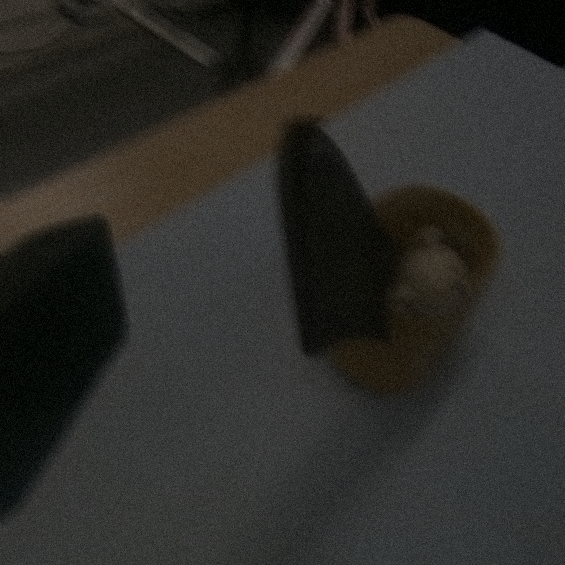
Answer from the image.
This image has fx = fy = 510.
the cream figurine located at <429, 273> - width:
0.025 meters
